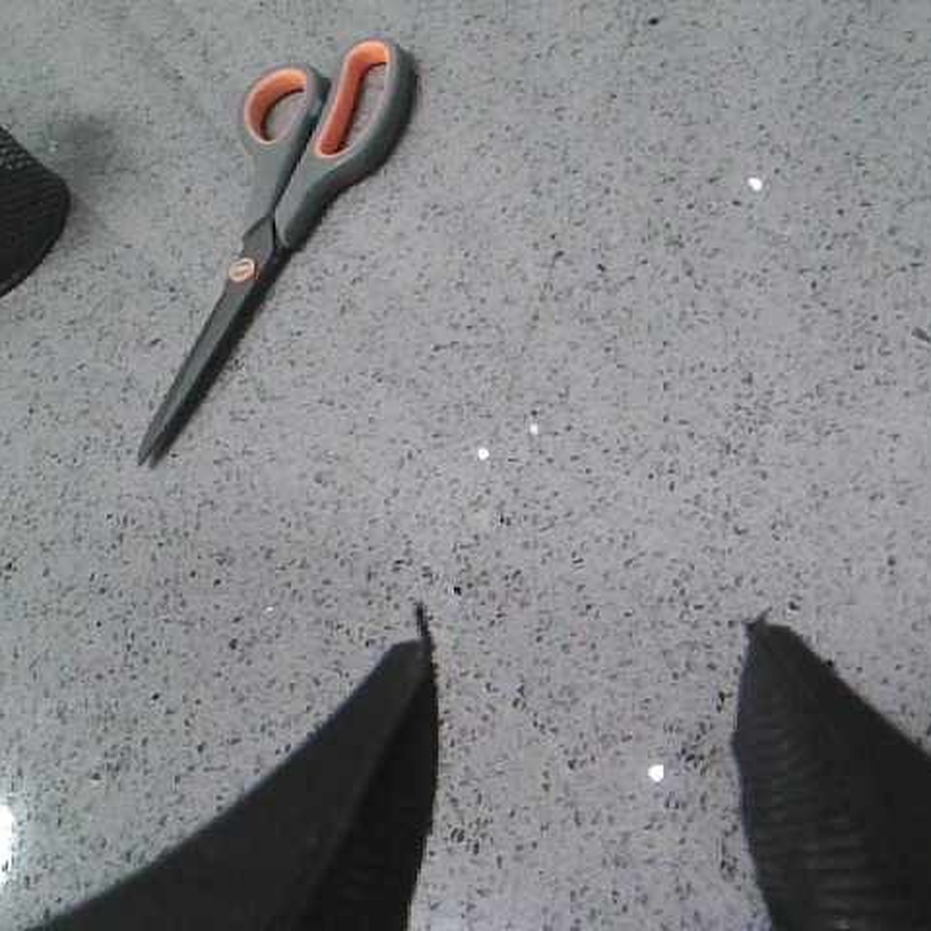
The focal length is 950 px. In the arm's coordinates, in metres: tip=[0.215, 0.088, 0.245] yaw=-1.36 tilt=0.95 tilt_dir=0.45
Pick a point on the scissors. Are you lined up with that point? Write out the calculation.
Scissors: pixel (307, 163)
Where the gripper would land if it went straight down: (780, 855)
Offset right in the image: about -0.147 m
Offset up in the image: about 0.259 m
Image right, in the arm's axes = (cos(yaw), sin(yaw)) = (cos(-1.36), sin(-1.36)) = (0.209, -0.978)
Image up, in the arm's axes = (-sin(yaw), cos(yaw)) = (0.978, 0.209)
Move = offset right * image right + offset up * image up = -0.147 * (0.209, -0.978) + 0.259 * (0.978, 0.209) = (0.223, 0.198) m
New position = tip + move = (0.215, 0.088) + (0.223, 0.198) = (0.438, 0.286) m
Distance to move = sqrt(0.223^2 + 0.198^2) = 0.298 m
Lined up (within 0.02 m)? 0.298 >= 0.02, so no
